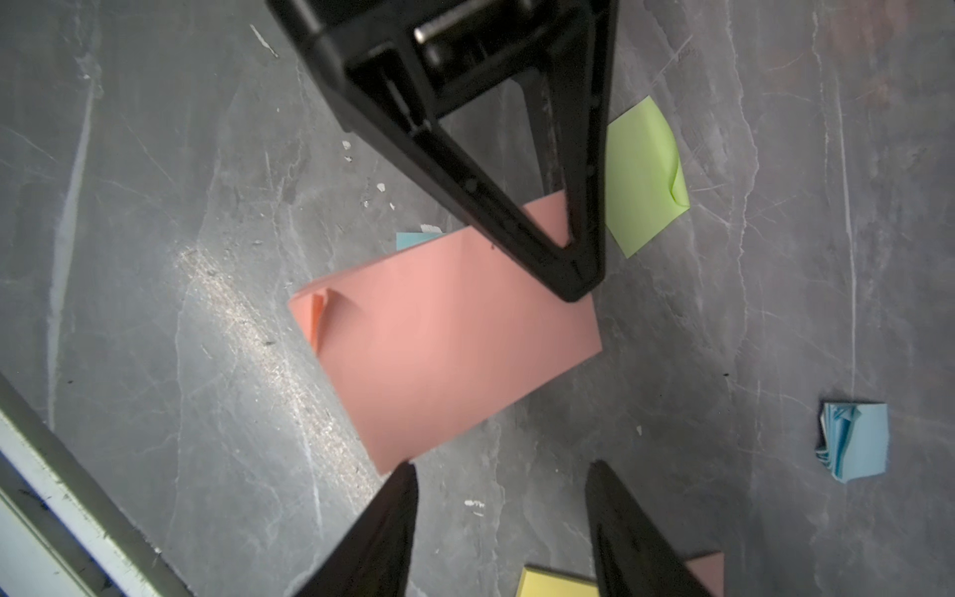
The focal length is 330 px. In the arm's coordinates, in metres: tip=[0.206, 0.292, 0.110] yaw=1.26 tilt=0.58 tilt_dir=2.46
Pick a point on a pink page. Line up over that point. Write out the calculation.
Pink page: at (435, 330)
Spot straight below the gripper: (454, 398)
Error right in the picture ≈ -0.018 m
Error up in the picture ≈ 0.040 m
Picture right, in the arm's axes = (cos(yaw), sin(yaw)) = (cos(1.26), sin(1.26)) = (0.306, 0.952)
Picture up, in the arm's axes = (-sin(yaw), cos(yaw)) = (-0.952, 0.306)
Move = error right * picture right + error up * picture up = -0.018 * (0.306, 0.952) + 0.040 * (-0.952, 0.306) = (-0.044, -0.005) m
New position = tip + move = (0.206, 0.292) + (-0.044, -0.005) = (0.162, 0.287) m
Length of the move = sqrt((-0.044)^2 + (-0.005)^2) = 0.044 m
Lined up before the move (within 0.02 m)? 0.044 >= 0.02, so no
